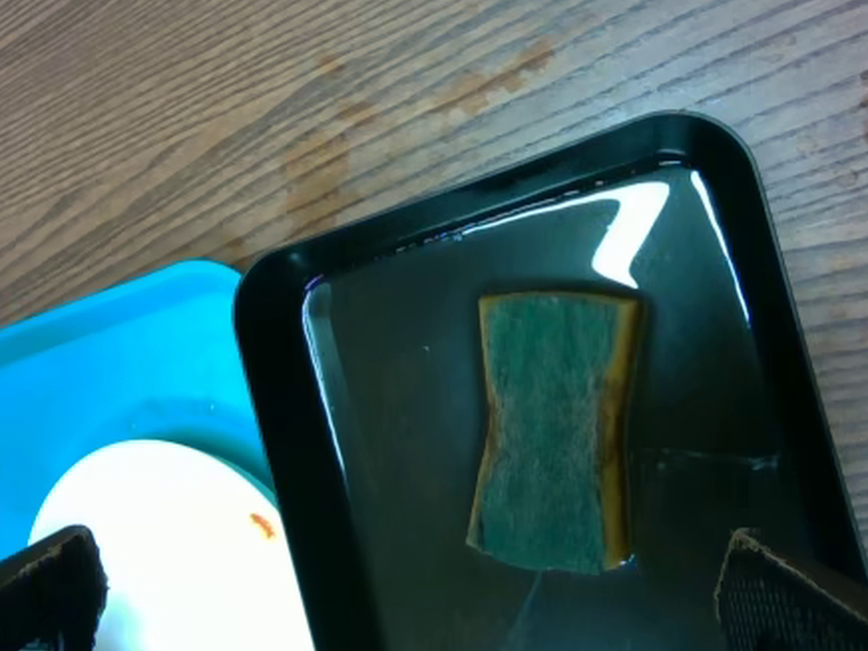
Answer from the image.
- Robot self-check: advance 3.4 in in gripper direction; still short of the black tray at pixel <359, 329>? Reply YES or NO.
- YES
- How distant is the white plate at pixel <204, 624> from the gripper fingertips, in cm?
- 26.5 cm
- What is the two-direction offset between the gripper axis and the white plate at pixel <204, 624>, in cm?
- 10.1 cm to the left, then 19.2 cm down
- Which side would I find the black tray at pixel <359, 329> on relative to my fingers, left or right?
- left
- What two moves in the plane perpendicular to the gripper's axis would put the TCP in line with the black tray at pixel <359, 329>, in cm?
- 2.2 cm to the left, then 4.4 cm down
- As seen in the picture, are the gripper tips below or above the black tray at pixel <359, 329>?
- below
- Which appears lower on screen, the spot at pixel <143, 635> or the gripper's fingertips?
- the spot at pixel <143, 635>
